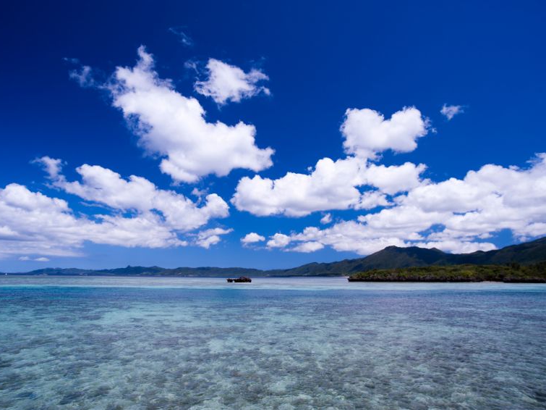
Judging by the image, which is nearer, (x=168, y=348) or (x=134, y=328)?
(x=168, y=348)

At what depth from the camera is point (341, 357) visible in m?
19.2

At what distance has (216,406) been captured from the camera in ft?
40.4

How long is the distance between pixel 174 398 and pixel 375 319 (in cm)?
2650

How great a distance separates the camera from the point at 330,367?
17.2 meters

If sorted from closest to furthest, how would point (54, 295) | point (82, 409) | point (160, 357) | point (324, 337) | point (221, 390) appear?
1. point (82, 409)
2. point (221, 390)
3. point (160, 357)
4. point (324, 337)
5. point (54, 295)

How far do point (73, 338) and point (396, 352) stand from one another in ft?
74.8

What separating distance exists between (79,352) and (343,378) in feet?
52.6

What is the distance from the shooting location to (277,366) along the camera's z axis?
56.8ft

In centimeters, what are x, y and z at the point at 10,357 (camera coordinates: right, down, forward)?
(-1529, 891, 1861)

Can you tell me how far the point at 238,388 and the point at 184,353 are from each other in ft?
23.1

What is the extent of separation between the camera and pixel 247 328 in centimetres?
2896

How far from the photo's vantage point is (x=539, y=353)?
20.5 meters

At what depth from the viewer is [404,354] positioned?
65.2 feet

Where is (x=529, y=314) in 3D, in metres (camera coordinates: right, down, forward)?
(31.54, 13.60, 41.12)

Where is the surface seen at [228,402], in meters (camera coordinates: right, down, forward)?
(-1.75, 7.68, 12.64)

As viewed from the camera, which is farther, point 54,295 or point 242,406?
point 54,295

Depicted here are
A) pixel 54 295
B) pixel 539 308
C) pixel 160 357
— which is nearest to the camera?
pixel 160 357

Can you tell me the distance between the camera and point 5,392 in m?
13.3

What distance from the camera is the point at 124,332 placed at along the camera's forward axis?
2652 cm

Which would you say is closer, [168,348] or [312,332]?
[168,348]

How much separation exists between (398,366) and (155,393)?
39.9ft

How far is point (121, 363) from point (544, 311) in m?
53.3
